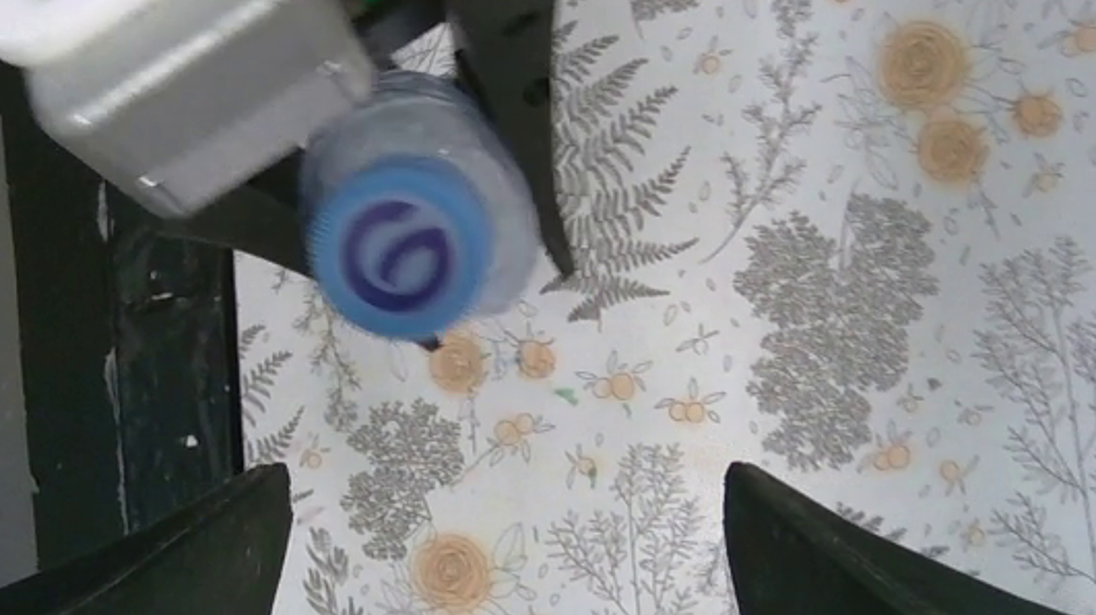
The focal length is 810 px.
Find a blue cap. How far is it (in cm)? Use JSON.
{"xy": [399, 234], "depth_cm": 13.7}
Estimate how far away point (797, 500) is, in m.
0.122
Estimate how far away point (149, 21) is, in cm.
10.4
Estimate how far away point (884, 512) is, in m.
0.381
